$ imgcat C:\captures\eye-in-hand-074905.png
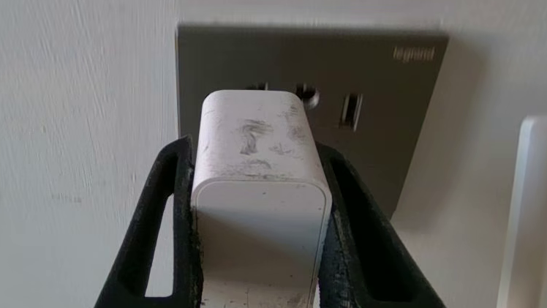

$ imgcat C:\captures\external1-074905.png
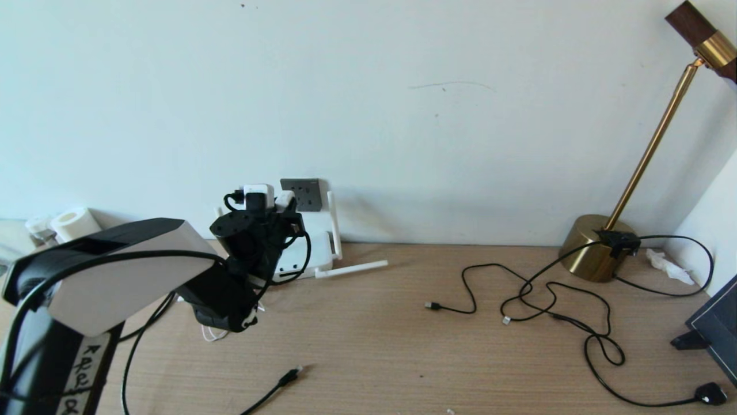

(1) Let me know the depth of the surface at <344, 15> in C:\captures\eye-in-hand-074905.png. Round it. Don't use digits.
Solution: sixteen centimetres
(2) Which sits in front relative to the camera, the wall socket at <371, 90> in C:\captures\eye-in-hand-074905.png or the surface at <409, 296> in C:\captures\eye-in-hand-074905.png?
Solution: the surface at <409, 296> in C:\captures\eye-in-hand-074905.png
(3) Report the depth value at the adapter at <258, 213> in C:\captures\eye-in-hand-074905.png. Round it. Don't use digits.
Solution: ten centimetres
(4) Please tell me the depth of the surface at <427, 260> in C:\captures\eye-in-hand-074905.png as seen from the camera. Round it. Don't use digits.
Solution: twenty-three centimetres
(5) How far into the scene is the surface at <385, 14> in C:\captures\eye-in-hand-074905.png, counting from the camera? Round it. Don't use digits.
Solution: sixteen centimetres
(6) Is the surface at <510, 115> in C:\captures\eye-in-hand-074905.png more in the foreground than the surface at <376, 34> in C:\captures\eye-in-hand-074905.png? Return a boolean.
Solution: false
